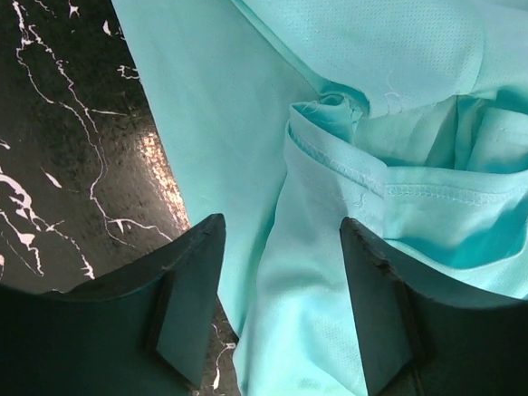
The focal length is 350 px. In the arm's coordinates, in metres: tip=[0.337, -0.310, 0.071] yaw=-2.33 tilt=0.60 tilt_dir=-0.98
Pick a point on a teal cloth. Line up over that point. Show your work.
Teal cloth: at (396, 96)
Where the gripper would land: (271, 192)
Offset right in the image ≈ 0.048 m
Offset up in the image ≈ 0.054 m
Image right, in the arm's axes = (cos(yaw), sin(yaw)) = (cos(-2.33), sin(-2.33)) = (-0.688, -0.725)
Image up, in the arm's axes = (-sin(yaw), cos(yaw)) = (0.725, -0.688)
Move = offset right × image right + offset up × image up = 0.048 × (-0.688, -0.725) + 0.054 × (0.725, -0.688) = (0.006, -0.072) m
Goal = tip + move = (0.337, -0.310) + (0.006, -0.072) = (0.343, -0.382) m
Length of the move = √(0.006² + (-0.072)²) = 0.072 m
Lined up before moving (within 0.02 m)? 0.072 ≥ 0.02, so no
